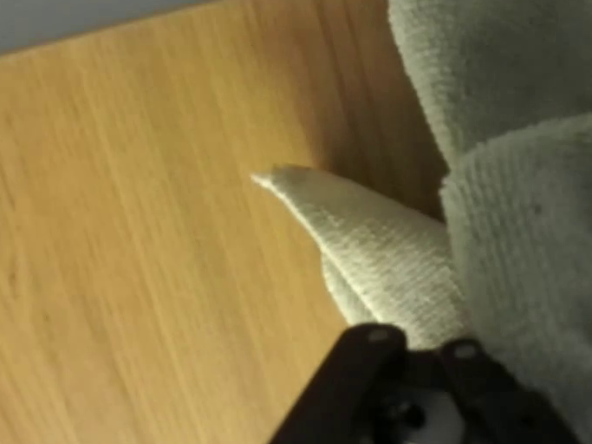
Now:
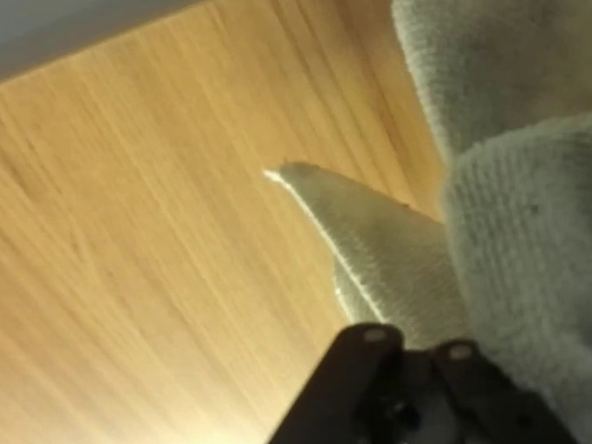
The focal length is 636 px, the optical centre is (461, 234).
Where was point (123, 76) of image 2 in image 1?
[127, 70]
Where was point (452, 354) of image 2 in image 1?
on the gripper
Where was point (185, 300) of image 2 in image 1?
[132, 363]
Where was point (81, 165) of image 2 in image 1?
[49, 173]
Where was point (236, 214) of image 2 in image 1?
[221, 255]
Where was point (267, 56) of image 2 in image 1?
[300, 64]
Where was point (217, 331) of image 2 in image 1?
[163, 410]
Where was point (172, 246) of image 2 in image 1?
[134, 289]
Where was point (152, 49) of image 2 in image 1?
[168, 42]
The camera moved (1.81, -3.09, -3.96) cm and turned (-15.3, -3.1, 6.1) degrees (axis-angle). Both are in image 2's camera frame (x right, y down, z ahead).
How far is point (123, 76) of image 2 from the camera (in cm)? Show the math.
Same point in image 1: (127, 70)
Lens distortion: small
With the camera's turn undone = (127, 70) rotated by (15.3, 3.1, -6.1) degrees = (112, -81)
Parallax in y = -81 - 76 = -157 px
Pixels from centre = -81 - 234 = -315 px
Depth = (focal length × move down - pixels from centre × move ahead) / parallax = (636 × (-3.09) - (-315) × (-3.96)) / (-157) = (-1965.24 - 1247.4) / (-157) = -3212.64 / (-157) = 20.5 cm
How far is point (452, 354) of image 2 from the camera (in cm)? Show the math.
Same point in image 1: it moves with the camera, so can't triangulate
Depth ≈ 12.1 cm
